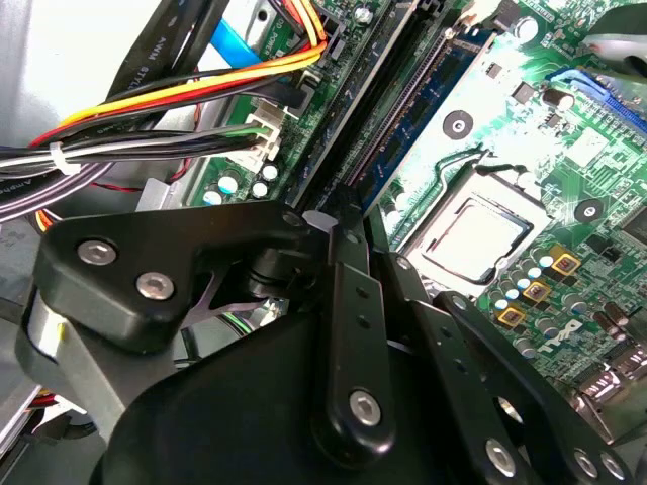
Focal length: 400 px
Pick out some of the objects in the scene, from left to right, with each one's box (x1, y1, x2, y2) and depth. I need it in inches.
white cable tie: [50, 141, 82, 176]; 4.2 in
green motherboard: [192, 0, 647, 398]; 6.5 in
blue cable: [211, 19, 262, 69]; 4.3 in
blue RAM stick: [546, 68, 647, 135]; 5.4 in

